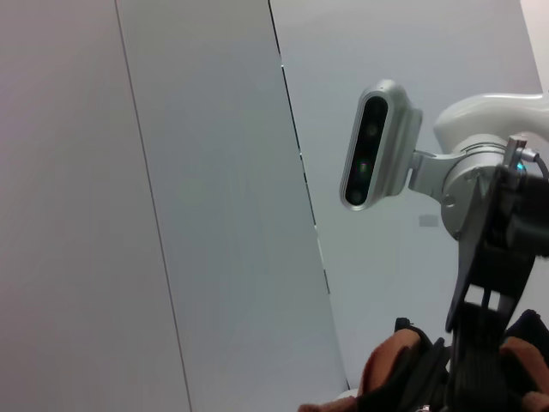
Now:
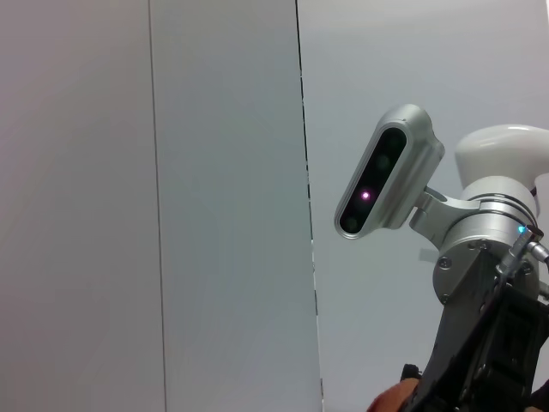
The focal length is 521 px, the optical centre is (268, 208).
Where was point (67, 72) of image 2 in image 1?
[51, 98]
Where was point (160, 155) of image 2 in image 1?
[152, 164]
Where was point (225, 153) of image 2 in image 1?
[216, 152]
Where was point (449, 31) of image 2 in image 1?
[418, 2]
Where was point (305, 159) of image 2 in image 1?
[298, 147]
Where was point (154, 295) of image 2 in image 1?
[165, 296]
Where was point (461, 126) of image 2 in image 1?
[444, 93]
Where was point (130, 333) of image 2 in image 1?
[147, 334]
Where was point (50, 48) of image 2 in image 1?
[32, 78]
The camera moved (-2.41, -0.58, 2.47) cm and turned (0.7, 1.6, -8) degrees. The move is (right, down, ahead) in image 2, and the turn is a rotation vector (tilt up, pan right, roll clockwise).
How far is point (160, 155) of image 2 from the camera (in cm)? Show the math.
Match in image 1: (152, 164)
Lens distortion: small
With the camera's turn undone = (152, 164) rotated by (-0.7, -1.6, 8) degrees = (144, 153)
Parallax in x = 144 - 160 = -16 px
Pixels from centre = 144 - 268 = -124 px
Depth = (focal length * move right - pixels from centre * move ahead) / parallax = (521 * (-2.41) - (-124) * 2.47) / (-16) = (-1255.61 - (-306.28)) / (-16) = -949.33 / (-16) = 59.3 cm
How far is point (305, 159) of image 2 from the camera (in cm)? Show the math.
Match in image 1: (298, 147)
Lens distortion: small
With the camera's turn undone = (298, 147) rotated by (-0.7, -1.6, 8) degrees = (291, 157)
Parallax in x = 291 - 305 = -14 px
Pixels from centre = 291 - 268 = 23 px
Depth = (focal length * move right - pixels from centre * move ahead) / parallax = (521 * (-2.41) - 23 * 2.47) / (-14) = (-1255.61 - 56.81) / (-14) = -1312.42 / (-14) = 93.7 cm
